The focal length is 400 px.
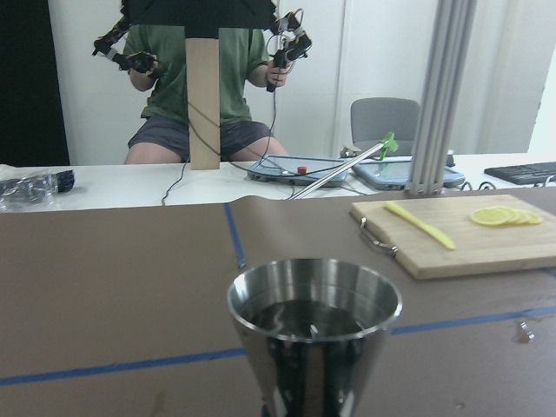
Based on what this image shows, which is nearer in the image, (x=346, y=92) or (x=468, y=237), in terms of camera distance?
(x=468, y=237)

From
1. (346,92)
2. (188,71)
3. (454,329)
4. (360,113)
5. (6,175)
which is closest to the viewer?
(454,329)

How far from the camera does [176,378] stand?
1.137 ft

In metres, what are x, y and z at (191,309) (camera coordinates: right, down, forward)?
(-0.094, 0.107, 0.439)

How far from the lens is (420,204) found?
71.7 centimetres

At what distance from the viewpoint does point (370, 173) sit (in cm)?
123.8

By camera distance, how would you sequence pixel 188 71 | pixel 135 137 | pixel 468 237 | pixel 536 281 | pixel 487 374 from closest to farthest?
pixel 487 374
pixel 536 281
pixel 468 237
pixel 188 71
pixel 135 137

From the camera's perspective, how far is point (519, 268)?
21.18 inches

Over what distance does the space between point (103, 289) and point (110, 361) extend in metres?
0.128

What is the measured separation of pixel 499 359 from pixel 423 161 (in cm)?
46.2

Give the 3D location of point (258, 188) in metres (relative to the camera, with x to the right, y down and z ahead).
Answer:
(-0.057, -0.065, 1.158)

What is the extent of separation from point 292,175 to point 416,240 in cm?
64.5

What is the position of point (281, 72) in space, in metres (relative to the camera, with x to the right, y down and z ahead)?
(0.012, -0.500, 1.461)

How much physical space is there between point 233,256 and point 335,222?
0.202m

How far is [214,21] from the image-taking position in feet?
3.840

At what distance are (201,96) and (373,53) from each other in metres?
1.803

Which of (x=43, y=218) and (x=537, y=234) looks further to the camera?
(x=43, y=218)

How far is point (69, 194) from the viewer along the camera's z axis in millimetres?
1079

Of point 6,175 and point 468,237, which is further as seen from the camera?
point 6,175

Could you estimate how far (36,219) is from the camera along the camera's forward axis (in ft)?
2.168

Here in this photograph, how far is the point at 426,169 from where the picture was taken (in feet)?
2.550

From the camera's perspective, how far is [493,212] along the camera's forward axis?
668 millimetres
